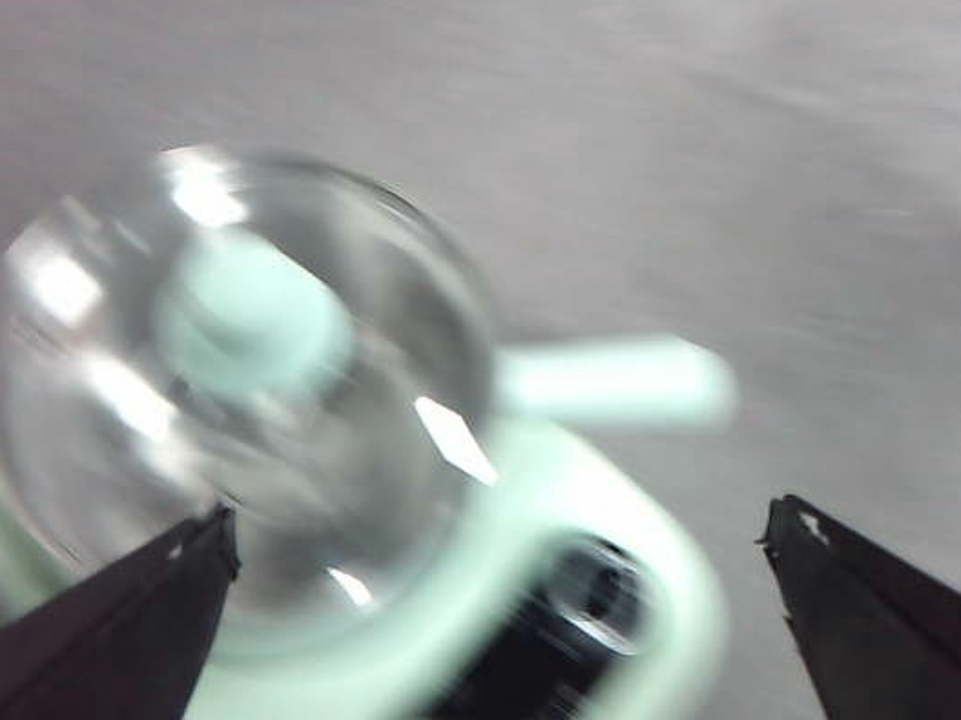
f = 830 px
Q1. How far is the lid at (245, 374) laterally from where the fingertips are? Measure in metres.
A1. 0.074 metres to the left or so.

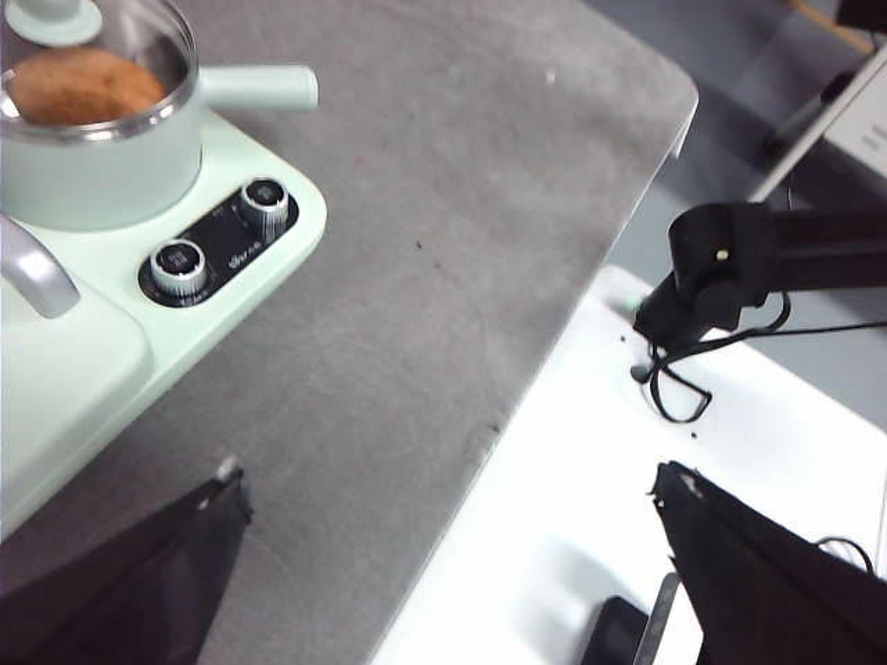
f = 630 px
Q2. How far is the steamer at (99, 172) laterally from where the fingertips are? Measure in metres.
A2. 0.215 metres to the left or so.

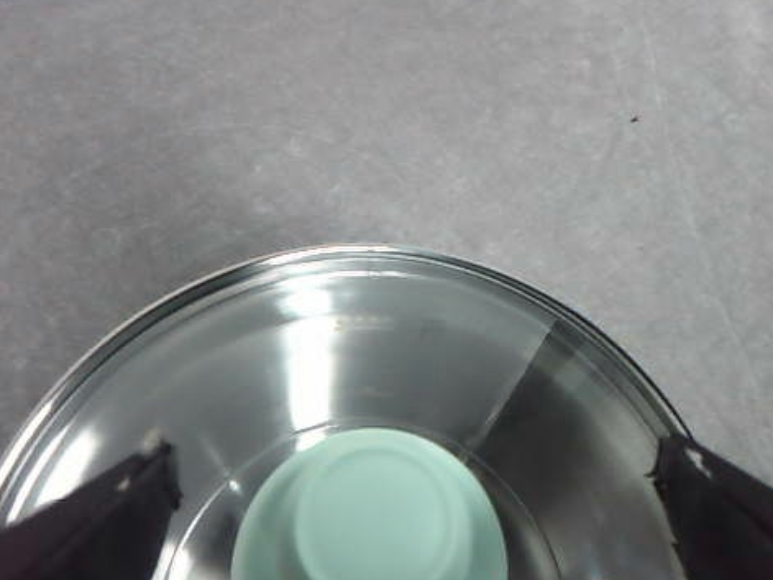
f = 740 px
Q3. How far is the mint knob laterally from where the fingertips are? Measure in metres.
A3. 0.009 metres to the left or so.

